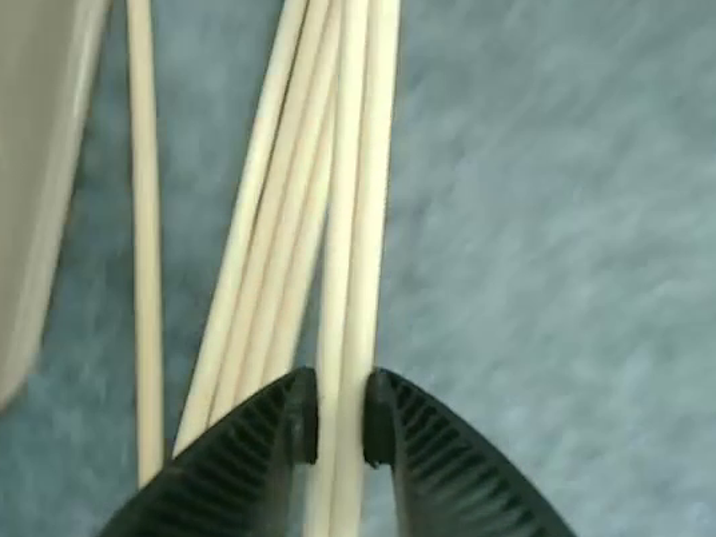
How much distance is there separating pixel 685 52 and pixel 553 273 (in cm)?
7.5

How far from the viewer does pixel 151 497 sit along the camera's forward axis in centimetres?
8.8

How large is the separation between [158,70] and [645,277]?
5.49 inches

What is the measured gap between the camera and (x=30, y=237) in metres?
0.14

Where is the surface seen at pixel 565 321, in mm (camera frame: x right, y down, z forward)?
(55, 14, 159)

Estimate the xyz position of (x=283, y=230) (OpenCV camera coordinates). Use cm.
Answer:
(-1.8, -0.9, 14.4)

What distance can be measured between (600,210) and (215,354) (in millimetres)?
108

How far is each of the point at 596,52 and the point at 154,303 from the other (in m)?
0.14

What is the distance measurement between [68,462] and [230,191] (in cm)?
7.5

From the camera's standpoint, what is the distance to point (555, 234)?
6.32 inches

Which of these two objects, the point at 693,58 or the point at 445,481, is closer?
the point at 445,481

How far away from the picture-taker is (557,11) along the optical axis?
16.5 centimetres

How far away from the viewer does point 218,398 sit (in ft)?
0.47

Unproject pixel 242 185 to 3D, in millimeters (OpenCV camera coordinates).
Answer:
(-29, -21, 150)

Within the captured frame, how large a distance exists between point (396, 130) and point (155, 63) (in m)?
0.06

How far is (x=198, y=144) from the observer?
0.509ft

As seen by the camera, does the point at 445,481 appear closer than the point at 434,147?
Yes

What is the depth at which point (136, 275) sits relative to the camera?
15.0 cm

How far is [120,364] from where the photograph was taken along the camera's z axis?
0.488 feet

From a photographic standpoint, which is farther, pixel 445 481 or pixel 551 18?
pixel 551 18

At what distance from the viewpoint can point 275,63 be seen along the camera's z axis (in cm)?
15.6
